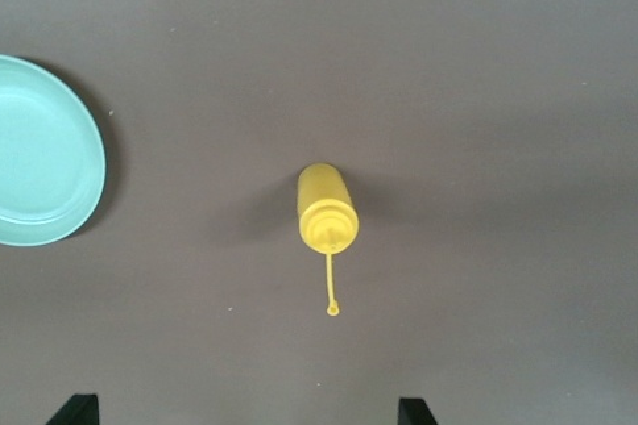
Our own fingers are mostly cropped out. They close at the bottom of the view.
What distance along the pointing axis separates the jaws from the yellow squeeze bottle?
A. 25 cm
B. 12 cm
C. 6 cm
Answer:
A
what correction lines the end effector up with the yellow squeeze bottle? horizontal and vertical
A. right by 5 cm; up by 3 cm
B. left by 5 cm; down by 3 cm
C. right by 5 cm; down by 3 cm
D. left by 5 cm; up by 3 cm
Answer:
A
